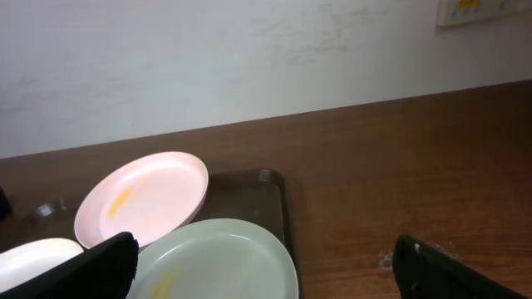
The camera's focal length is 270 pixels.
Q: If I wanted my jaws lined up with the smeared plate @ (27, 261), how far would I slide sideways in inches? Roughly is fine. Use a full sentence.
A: For the fingers to line up with the smeared plate @ (27, 261), the hand should shift 12 inches to the left.
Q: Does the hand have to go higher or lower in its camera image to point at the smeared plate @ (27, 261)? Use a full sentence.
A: Per the wrist feed, pointing the jaws at the smeared plate @ (27, 261) needs a move down.
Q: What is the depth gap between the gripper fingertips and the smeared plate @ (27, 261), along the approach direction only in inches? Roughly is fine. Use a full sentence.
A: The along-axis distance from the fingertips to the smeared plate @ (27, 261) works out to 7 inches.
